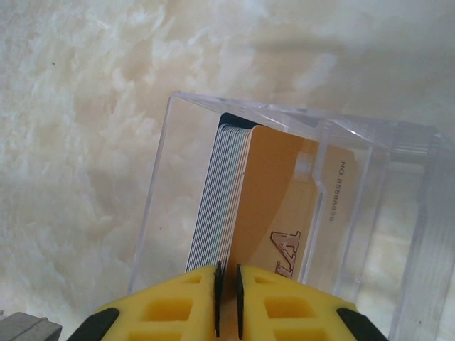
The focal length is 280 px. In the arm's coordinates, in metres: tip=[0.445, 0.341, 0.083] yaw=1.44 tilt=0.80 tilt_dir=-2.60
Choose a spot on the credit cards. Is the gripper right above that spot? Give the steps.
Credit cards: pixel (213, 199)
Where the gripper would land: (229, 279)
Gap right in the image ≈ -0.003 m
Gap up in the image ≈ 0.027 m
Image right, in the arm's axes = (cos(yaw), sin(yaw)) = (cos(1.44), sin(1.44)) = (0.130, 0.991)
Image up, in the arm's axes = (-sin(yaw), cos(yaw)) = (-0.991, 0.130)
Move = gap right * image right + gap up * image up = -0.003 * (0.130, 0.991) + 0.027 * (-0.991, 0.130) = (-0.027, 0.001) m
Goal = tip + move = (0.445, 0.341) + (-0.027, 0.001) = (0.418, 0.342) m
Distance to move = sqrt((-0.027)^2 + 0.001^2) = 0.027 m
Lined up (within 0.02 m)? 0.027 >= 0.02, so no
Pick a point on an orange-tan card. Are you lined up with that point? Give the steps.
Orange-tan card: pixel (274, 192)
Where the gripper would land: (229, 279)
Gap right in the image ≈ 0.015 m
Gap up in the image ≈ 0.029 m
Image right, in the arm's axes = (cos(yaw), sin(yaw)) = (cos(1.44), sin(1.44)) = (0.130, 0.991)
Image up, in the arm's axes = (-sin(yaw), cos(yaw)) = (-0.991, 0.130)
Move = gap right * image right + gap up * image up = 0.015 * (0.130, 0.991) + 0.029 * (-0.991, 0.130) = (-0.027, 0.019) m
Goal = tip + move = (0.445, 0.341) + (-0.027, 0.019) = (0.418, 0.360) m
Distance to move = sqrt((-0.027)^2 + 0.019^2) = 0.033 m
Lined up (within 0.02 m)? 0.033 >= 0.02, so no
